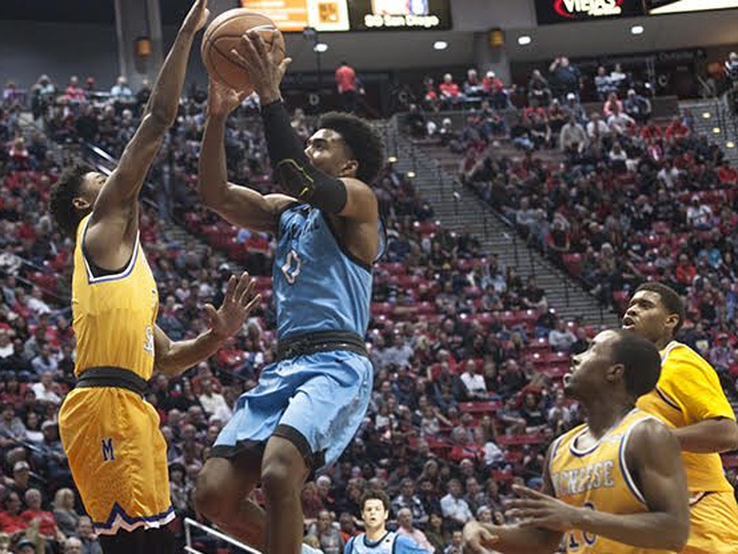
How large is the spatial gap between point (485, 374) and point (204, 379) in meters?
5.04

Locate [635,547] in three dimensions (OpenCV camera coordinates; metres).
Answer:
(0.86, 0.87, 4.55)

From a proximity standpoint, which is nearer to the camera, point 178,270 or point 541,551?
point 541,551

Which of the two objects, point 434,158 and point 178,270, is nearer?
point 178,270

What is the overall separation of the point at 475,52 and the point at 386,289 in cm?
1443

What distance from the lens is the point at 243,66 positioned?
5460mm

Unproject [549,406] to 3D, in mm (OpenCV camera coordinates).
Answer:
(2446, 1761, 19201)

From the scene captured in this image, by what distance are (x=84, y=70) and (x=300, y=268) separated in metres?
29.4

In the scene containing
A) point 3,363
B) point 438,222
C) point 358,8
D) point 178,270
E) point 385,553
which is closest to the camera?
point 385,553

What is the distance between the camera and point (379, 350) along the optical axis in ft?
63.9

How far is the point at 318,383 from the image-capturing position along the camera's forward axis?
17.4 feet

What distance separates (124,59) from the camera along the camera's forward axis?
1241 inches

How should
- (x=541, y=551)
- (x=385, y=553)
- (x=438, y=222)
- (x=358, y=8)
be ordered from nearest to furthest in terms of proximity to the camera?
(x=541, y=551)
(x=385, y=553)
(x=438, y=222)
(x=358, y=8)

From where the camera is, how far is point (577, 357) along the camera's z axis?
200 inches

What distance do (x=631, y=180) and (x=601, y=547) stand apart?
22.8 metres

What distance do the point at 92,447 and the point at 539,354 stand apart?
15834mm

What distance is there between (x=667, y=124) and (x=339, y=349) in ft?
82.7

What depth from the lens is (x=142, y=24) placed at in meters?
32.0

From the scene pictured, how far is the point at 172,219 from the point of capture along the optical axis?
2289 centimetres

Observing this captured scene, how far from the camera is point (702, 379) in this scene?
19.9 ft

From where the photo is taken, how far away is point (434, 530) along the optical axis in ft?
49.0

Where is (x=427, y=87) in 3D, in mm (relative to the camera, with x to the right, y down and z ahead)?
(1401, -4541, 33767)

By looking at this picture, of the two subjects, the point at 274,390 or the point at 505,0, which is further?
the point at 505,0
